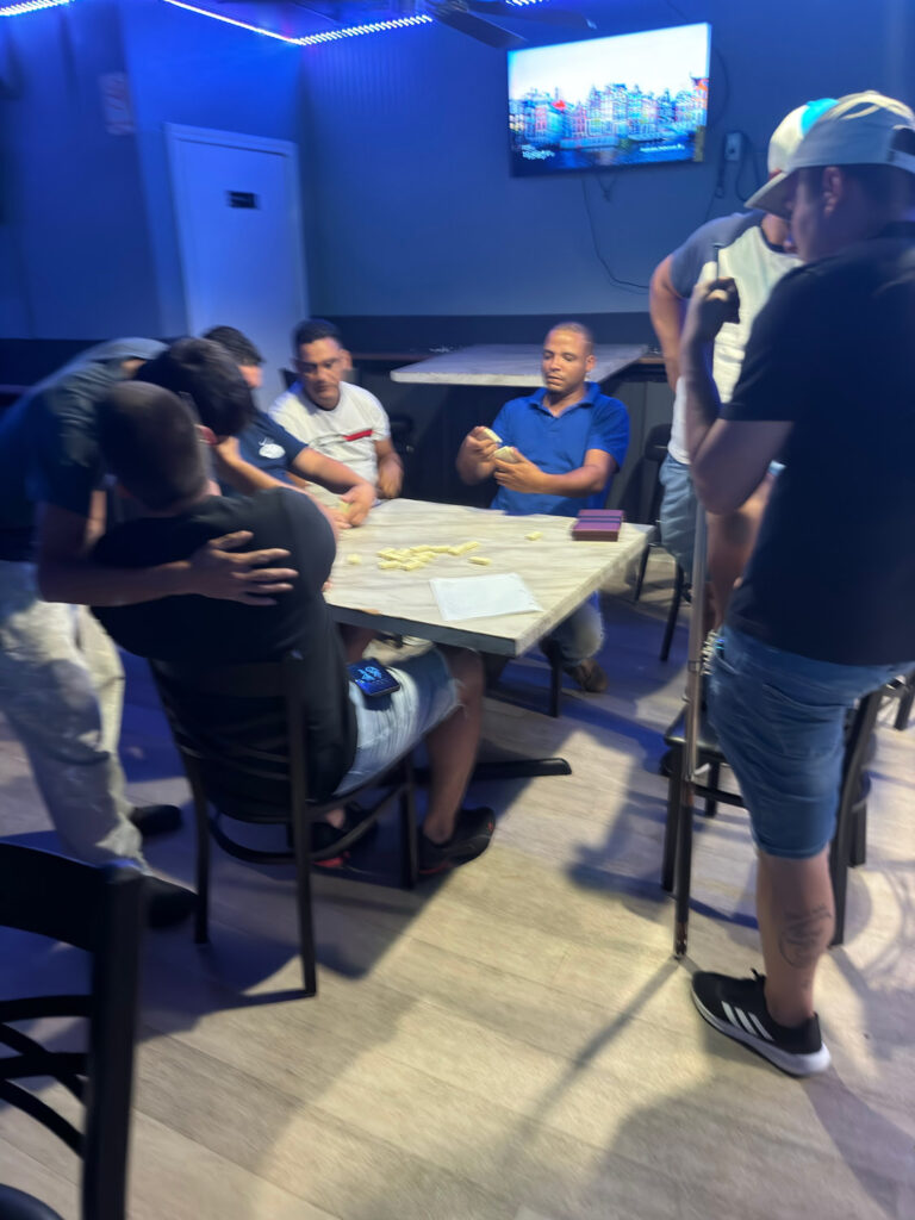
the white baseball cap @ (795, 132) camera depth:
2.31 meters.
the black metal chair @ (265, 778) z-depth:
2.01 meters.
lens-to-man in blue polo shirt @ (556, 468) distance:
3.34 meters.
